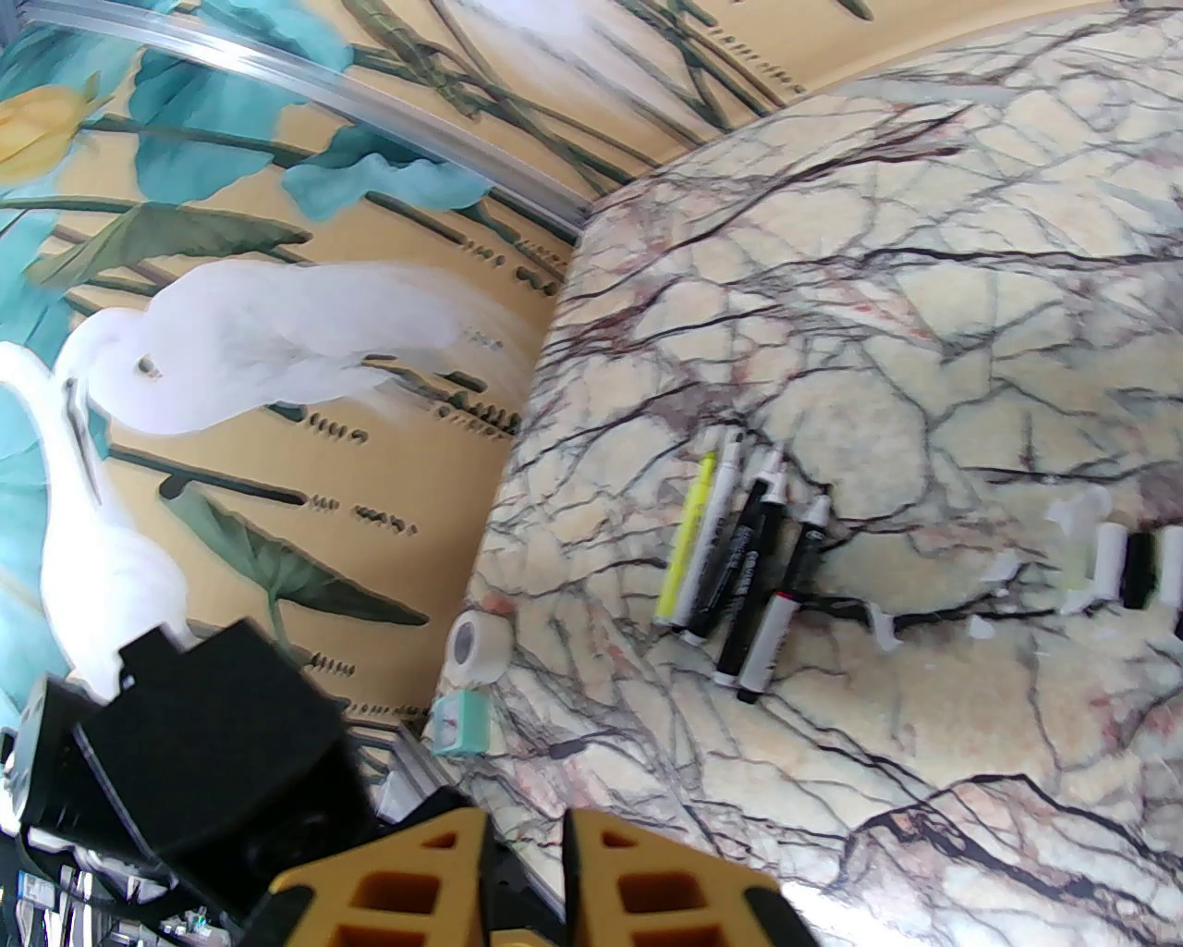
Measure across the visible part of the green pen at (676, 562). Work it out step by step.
Physical size ≈ 12.2 cm
Edge pixels: (659, 623), (710, 451)
Apparent size = √((710 - 659)² + (623 - 451)²) = 179 px
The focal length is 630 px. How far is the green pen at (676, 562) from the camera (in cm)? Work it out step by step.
Depth = focal length · physical size / apparent size = 630 · 12.2 / 179 = 42.9 cm
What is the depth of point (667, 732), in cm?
37.6
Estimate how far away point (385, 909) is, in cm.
6.9
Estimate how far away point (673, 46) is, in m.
0.47
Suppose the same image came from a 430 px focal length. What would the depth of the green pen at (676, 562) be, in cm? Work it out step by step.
Depth = focal length · physical size / apparent size = 430 · 12.2 / 179 = 29.3 cm
